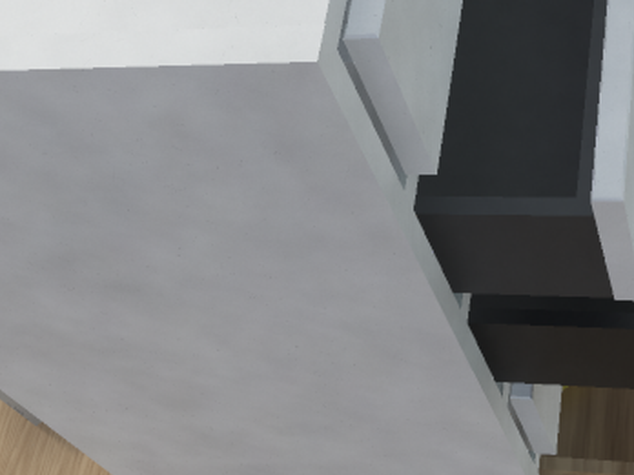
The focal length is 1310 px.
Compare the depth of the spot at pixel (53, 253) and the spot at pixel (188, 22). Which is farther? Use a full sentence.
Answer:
From the camera's viewpoint, the farther of the spot at pixel (53, 253) and the spot at pixel (188, 22) is the spot at pixel (53, 253).
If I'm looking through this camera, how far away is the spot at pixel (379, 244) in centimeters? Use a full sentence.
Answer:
In this image, the depth of the spot at pixel (379, 244) is roughly 50.0 cm.
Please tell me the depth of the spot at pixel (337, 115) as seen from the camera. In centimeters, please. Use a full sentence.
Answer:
Measured from the camera, the spot at pixel (337, 115) is 42.1 cm away.
